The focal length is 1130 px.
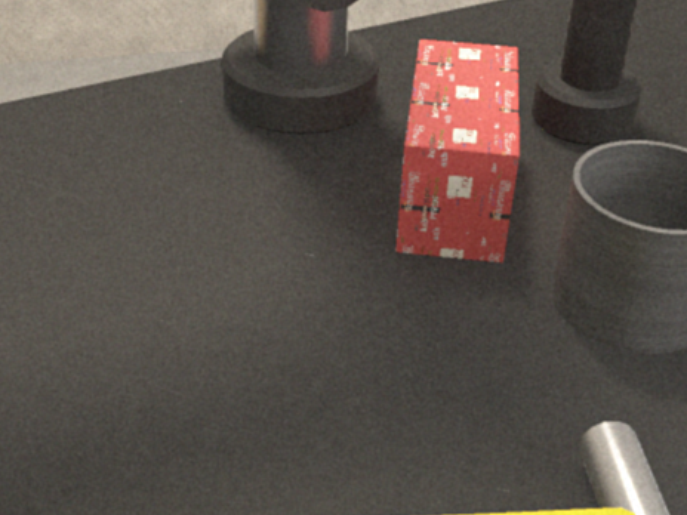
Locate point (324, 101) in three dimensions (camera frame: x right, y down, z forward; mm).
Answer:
(-12, -105, 754)

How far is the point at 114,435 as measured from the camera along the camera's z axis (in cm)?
54.2

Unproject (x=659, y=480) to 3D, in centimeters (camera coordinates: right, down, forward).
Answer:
(14.8, 10.4, 53.4)

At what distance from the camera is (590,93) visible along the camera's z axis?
759 millimetres

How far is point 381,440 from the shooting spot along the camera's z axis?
54.7cm

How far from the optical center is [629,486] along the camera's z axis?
1.624ft

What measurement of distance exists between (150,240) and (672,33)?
488mm

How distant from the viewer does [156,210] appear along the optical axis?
69.2 centimetres

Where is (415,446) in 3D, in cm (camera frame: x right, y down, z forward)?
(3.4, 9.1, 54.5)

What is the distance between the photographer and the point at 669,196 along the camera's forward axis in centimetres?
63.9

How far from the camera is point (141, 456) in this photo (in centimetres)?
53.2

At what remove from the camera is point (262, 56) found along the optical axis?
2.528 ft

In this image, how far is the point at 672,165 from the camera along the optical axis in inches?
24.74
